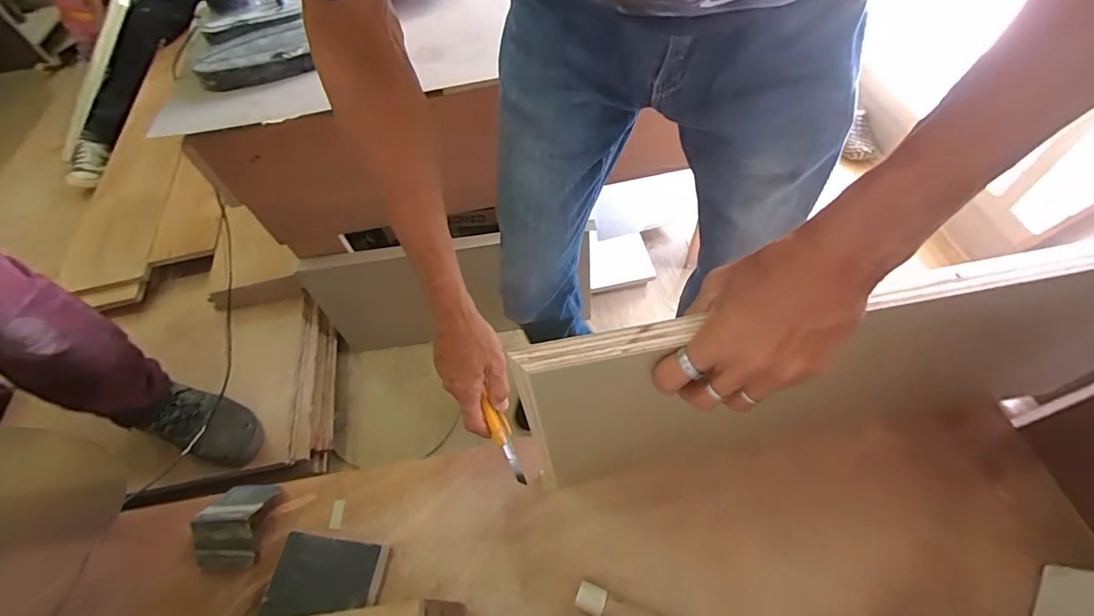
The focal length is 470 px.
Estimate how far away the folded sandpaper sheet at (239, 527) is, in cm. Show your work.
Edges: (279, 486), (202, 569)
Physical span ≈ 12.6 cm
Span in the image = √((279 − 202)² + (569 − 486)²) = 113 px
Depth = focal length × physical span / span in the image = 470 × 12.6 / 113 = 52.4 cm
